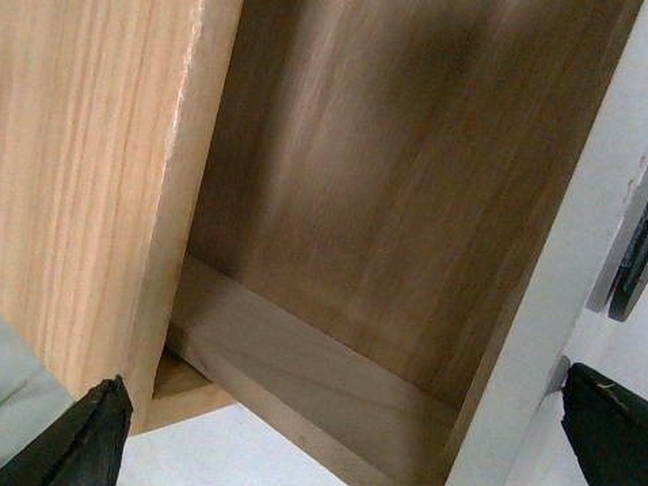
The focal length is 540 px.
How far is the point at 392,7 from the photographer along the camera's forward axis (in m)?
0.184

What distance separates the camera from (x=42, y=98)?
161 millimetres

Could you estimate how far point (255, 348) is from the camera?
0.564 ft

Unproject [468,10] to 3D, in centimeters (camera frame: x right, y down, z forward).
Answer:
(4.3, -7.0, 16.8)

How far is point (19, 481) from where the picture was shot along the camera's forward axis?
0.068 m

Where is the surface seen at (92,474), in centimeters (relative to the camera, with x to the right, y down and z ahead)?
(-3.6, 3.6, 8.1)

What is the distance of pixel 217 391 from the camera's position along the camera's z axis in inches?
6.58

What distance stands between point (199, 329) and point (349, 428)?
6.0cm

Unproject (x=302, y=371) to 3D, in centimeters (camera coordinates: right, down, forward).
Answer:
(-0.7, 4.0, 16.6)

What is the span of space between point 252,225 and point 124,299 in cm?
9.1

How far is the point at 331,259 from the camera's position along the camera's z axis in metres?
0.200

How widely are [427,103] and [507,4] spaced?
0.035 metres

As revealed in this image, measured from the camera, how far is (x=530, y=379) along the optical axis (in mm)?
86

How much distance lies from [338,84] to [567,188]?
5.11 inches

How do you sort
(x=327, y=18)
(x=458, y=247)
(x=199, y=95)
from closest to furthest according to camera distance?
(x=199, y=95)
(x=458, y=247)
(x=327, y=18)

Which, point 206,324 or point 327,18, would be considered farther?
point 327,18

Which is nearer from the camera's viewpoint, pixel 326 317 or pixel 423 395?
pixel 423 395

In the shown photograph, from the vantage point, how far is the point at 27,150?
0.168 meters

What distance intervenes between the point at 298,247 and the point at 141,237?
85 mm

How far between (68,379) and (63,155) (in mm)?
68

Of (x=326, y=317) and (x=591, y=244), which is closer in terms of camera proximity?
(x=591, y=244)

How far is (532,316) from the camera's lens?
86mm

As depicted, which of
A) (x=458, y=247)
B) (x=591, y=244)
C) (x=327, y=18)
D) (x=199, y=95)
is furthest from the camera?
(x=327, y=18)
